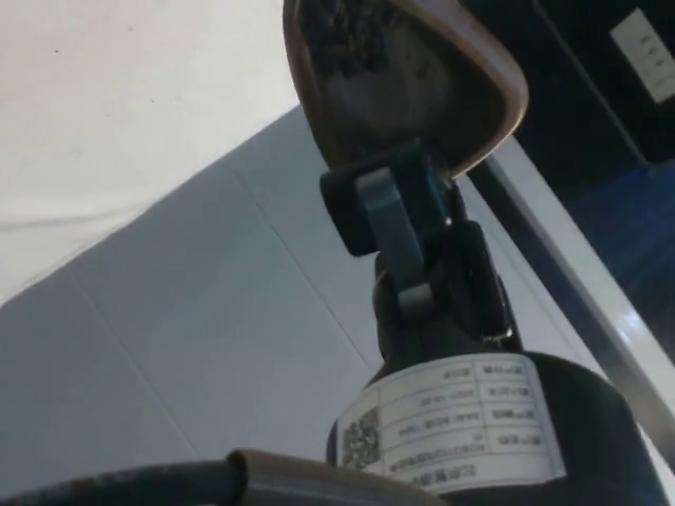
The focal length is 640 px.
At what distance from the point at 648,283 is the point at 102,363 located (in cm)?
202.9

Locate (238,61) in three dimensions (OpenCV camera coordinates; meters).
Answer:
(-0.086, -0.173, 0.551)

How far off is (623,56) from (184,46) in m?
2.44

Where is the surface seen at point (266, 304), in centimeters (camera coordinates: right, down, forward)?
(-16.4, 8.9, 143.6)

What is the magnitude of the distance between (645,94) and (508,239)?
1.41 m

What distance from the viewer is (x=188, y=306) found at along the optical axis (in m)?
1.43

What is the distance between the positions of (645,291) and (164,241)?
191.4 cm

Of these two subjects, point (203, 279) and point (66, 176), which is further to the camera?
point (203, 279)

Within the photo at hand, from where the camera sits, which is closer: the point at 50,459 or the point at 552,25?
the point at 50,459

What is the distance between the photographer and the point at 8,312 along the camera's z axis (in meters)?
1.40

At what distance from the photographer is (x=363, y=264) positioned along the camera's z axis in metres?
1.43

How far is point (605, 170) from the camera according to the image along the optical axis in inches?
97.51

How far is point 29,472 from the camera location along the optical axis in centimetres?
142.2

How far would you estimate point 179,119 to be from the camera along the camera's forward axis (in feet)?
1.92

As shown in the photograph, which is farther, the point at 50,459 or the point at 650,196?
the point at 650,196

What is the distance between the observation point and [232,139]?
74.5 cm

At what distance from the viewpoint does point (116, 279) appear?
1422mm

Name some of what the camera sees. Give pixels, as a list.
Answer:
- white label (464,427)
